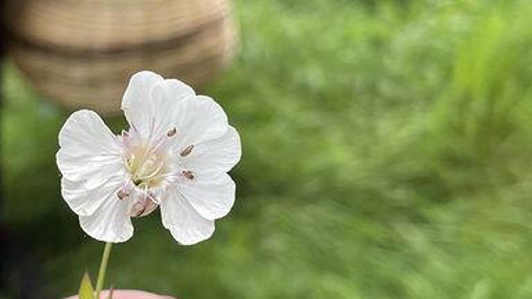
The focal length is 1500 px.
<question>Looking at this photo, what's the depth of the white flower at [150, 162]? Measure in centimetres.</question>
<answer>25.0</answer>
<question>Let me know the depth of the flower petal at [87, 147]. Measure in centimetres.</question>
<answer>24.8</answer>
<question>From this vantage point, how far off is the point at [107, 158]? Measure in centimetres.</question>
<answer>25.0</answer>
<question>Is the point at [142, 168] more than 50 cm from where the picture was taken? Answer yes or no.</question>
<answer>No.</answer>
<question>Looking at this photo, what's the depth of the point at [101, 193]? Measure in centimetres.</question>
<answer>24.9</answer>
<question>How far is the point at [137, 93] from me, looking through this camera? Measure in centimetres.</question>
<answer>24.5</answer>
